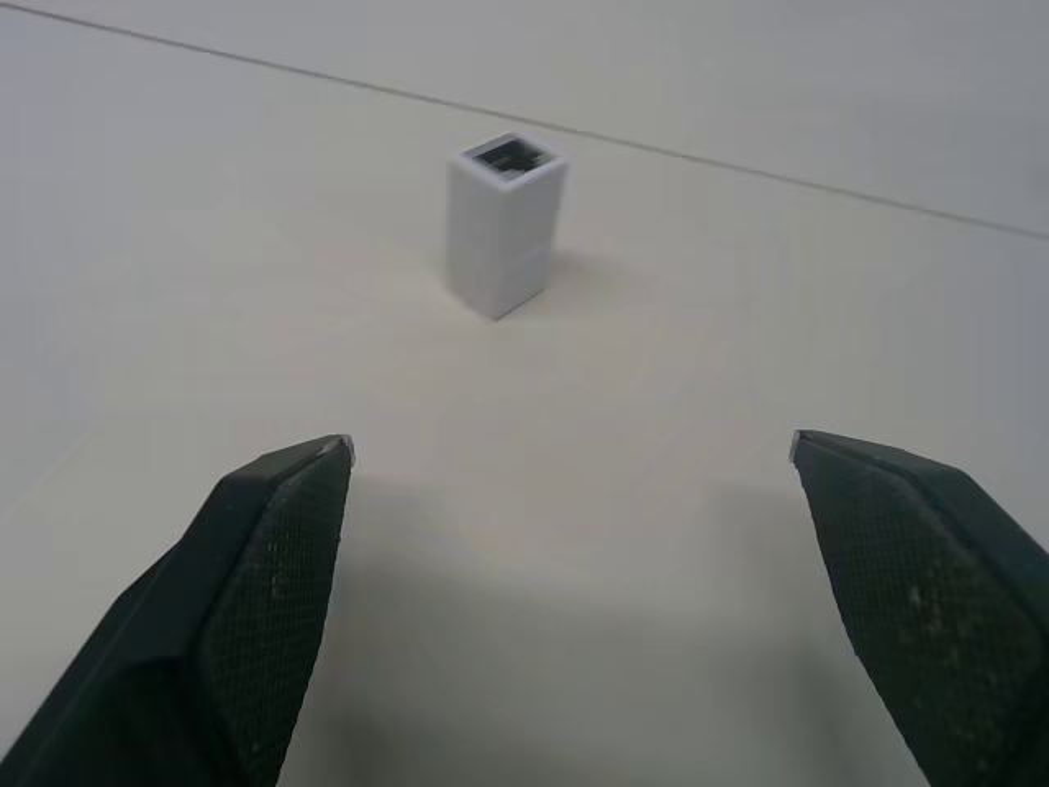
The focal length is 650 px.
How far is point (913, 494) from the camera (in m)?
0.071
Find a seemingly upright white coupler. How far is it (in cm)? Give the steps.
Pixel: (505, 227)
Endpoints: (481, 314), (514, 133)
Size in the image = sqrt((514 - 481)^2 + (314 - 133)^2) = 184 px
Actual size: about 4.3 cm
Distance from the camera = focal length * actual size / size in the image = 650 * 4.3 / 184 = 15.2 cm
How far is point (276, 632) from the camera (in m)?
0.071
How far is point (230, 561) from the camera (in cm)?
6.3
